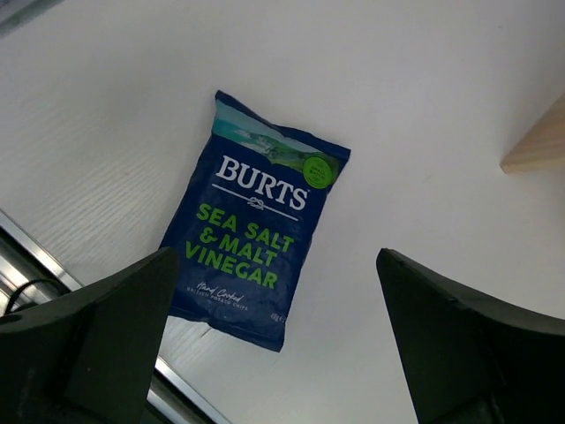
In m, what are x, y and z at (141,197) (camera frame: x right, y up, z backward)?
(-0.121, 0.015, -0.293)

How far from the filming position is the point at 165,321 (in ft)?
0.446

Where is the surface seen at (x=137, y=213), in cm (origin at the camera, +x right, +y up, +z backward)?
(-12.5, 0.2, -29.2)

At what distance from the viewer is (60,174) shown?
27.6 centimetres

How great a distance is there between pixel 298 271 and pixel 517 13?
0.418m

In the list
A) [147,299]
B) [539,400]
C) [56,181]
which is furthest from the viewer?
[56,181]

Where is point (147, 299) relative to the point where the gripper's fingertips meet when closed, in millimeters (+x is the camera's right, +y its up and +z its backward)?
(-44, -9, 33)

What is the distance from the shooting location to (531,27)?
42.4cm

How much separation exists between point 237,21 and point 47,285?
0.281 metres

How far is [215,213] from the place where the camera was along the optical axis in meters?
0.282

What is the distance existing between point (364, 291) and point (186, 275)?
18.1 centimetres

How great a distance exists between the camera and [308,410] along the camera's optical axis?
0.337 metres

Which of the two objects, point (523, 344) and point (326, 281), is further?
point (326, 281)

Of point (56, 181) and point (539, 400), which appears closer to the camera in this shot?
point (539, 400)

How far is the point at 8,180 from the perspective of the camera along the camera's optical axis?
0.266 metres

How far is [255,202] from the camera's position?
0.949 ft

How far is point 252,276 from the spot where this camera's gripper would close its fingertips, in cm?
14.7

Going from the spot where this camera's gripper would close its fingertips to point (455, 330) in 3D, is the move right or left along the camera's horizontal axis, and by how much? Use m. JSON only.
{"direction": "right", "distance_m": 0.045}

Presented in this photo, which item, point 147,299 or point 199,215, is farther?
point 199,215

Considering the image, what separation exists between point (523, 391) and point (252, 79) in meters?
0.312

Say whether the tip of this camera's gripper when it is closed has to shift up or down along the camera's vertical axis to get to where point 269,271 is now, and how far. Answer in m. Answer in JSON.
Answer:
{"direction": "down", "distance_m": 0.029}

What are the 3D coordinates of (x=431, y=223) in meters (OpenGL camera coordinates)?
(0.163, -0.010, -0.379)

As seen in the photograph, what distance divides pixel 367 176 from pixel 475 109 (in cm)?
16.5

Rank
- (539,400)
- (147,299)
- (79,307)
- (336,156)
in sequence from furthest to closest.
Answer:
(336,156) → (147,299) → (79,307) → (539,400)

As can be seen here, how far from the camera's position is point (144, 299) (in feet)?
0.373

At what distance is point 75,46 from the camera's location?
0.279 metres

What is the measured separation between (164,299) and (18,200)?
21.5cm
